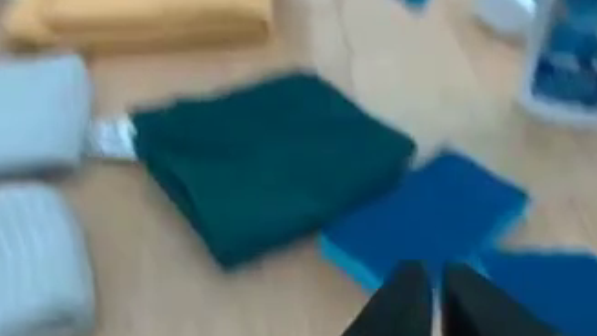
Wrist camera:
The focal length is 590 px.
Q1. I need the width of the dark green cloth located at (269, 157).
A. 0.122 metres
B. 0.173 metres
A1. A.

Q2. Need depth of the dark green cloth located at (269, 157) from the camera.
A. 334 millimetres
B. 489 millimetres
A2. A.

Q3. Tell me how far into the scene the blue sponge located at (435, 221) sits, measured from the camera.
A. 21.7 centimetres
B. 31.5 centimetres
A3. B.

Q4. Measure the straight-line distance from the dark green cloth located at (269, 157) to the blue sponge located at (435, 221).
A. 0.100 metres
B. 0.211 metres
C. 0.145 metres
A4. A.

